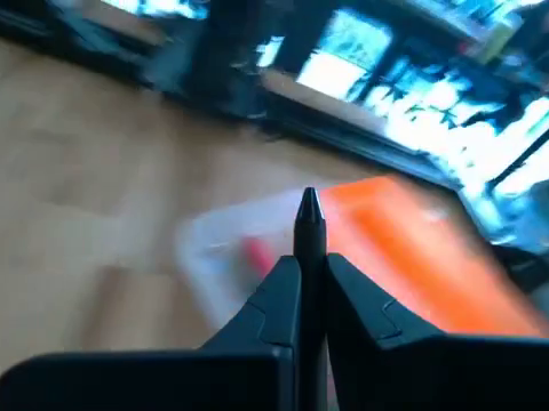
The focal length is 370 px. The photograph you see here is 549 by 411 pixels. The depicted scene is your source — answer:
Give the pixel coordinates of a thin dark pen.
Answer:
(308, 217)

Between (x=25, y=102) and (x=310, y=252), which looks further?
(x=25, y=102)

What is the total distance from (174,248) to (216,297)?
0.152ft

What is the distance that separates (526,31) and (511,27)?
214 mm

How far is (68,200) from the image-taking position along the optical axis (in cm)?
25.1

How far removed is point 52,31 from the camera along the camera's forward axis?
355 mm

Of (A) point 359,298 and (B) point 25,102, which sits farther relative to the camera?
(B) point 25,102

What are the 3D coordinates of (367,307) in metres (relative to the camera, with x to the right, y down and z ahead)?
(0.018, 0.019, 0.070)

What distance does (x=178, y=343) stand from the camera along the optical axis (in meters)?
0.217

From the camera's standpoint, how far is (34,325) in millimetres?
190

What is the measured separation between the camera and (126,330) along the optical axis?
208 mm

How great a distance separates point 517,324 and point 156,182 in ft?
1.176

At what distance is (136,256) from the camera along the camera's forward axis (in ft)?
0.798

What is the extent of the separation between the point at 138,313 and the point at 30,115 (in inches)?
7.46

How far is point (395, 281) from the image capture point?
32.8cm

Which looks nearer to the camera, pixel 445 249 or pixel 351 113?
pixel 445 249

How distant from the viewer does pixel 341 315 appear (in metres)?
0.074

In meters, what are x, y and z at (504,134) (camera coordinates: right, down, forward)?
(1.621, -0.502, 2.590)
